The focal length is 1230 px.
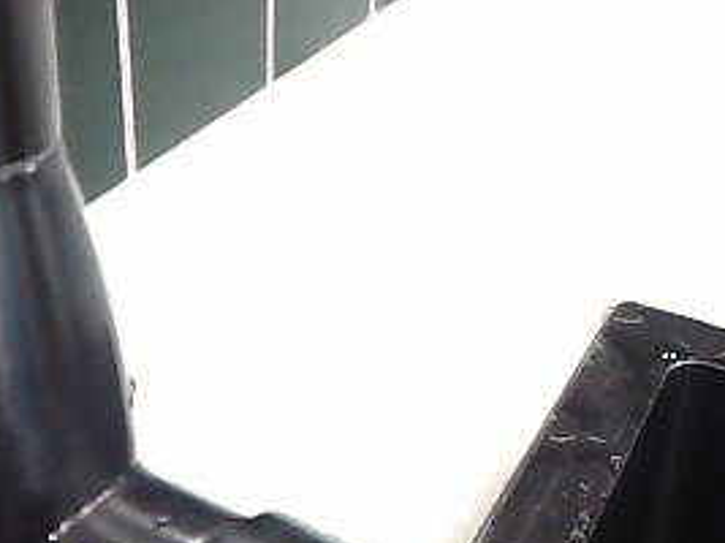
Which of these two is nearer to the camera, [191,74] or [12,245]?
[12,245]

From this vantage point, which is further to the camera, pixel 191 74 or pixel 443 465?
pixel 191 74

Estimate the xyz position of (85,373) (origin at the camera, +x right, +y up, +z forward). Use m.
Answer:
(-0.040, -0.015, 0.178)

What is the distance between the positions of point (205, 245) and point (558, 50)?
0.280m

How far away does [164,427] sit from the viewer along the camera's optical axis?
0.339 meters

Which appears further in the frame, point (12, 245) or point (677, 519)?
point (677, 519)

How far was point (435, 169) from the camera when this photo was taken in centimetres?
48.2

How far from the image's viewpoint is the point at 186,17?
354 millimetres

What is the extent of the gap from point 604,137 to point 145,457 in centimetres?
26.8

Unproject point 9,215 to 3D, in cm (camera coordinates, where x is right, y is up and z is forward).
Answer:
(-4.5, 0.7, 16.0)

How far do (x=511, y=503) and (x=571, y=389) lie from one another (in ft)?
0.177

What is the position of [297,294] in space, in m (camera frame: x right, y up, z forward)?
(-0.021, -0.007, 0.399)

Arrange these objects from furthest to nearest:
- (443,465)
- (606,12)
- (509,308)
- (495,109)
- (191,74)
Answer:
(606,12) > (495,109) > (509,308) > (191,74) > (443,465)

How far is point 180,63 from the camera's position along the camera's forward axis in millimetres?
357

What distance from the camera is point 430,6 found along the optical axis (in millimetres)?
499

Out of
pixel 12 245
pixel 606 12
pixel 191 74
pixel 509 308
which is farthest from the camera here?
pixel 606 12

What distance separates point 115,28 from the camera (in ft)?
1.067

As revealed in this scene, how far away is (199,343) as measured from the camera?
373 mm

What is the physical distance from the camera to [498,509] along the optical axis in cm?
31.0

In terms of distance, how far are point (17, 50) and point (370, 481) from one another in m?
0.197

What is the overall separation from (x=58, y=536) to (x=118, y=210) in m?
0.170

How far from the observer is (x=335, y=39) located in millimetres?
444

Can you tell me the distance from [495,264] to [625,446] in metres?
0.106
